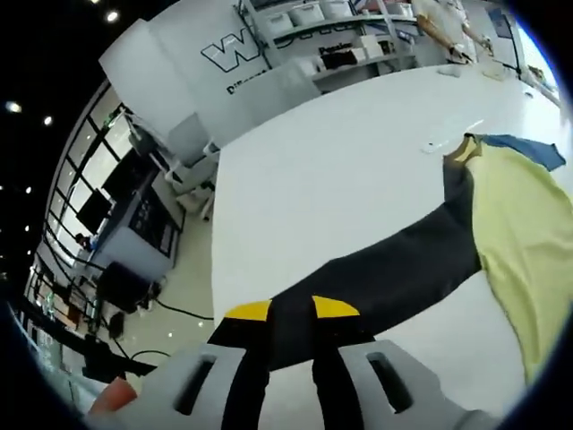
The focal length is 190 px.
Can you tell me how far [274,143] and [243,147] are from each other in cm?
15.6

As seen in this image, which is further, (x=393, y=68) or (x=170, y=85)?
(x=393, y=68)

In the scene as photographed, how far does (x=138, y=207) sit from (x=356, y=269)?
1882 mm

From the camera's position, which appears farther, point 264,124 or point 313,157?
point 264,124

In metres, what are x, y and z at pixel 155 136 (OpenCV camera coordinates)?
(-1.441, -0.830, 1.518)

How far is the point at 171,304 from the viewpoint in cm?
134.2

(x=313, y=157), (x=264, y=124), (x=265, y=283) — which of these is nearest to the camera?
(x=265, y=283)

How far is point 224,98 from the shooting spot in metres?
1.87

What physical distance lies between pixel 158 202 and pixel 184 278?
82.5cm

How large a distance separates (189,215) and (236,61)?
198.6 cm

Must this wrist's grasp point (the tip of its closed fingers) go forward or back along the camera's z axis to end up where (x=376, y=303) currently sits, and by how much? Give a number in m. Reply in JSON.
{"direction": "forward", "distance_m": 0.049}

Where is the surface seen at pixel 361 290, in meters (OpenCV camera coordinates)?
(0.078, 0.085, 0.190)

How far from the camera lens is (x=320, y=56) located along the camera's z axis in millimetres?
1442

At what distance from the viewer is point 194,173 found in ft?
5.80

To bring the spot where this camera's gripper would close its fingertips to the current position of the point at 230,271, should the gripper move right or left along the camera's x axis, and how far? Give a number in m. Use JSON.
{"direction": "left", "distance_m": 0.097}

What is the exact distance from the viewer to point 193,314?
118.8 cm

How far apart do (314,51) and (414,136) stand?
2361 mm

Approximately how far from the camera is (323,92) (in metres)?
1.96

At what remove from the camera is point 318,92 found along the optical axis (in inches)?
38.86

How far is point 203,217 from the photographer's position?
74.91 inches

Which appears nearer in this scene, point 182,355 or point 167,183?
point 182,355

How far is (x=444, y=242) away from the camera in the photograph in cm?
17.2

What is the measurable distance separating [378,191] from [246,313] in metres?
0.26

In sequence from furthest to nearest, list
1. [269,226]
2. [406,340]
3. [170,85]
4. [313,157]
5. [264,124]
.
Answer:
[170,85], [264,124], [313,157], [269,226], [406,340]

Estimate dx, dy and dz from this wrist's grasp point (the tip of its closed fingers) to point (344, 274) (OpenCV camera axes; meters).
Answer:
(0.065, 0.020, 0.087)

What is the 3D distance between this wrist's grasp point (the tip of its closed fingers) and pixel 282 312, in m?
0.11

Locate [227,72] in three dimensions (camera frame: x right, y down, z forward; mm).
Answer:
(-735, -1661, 1670)
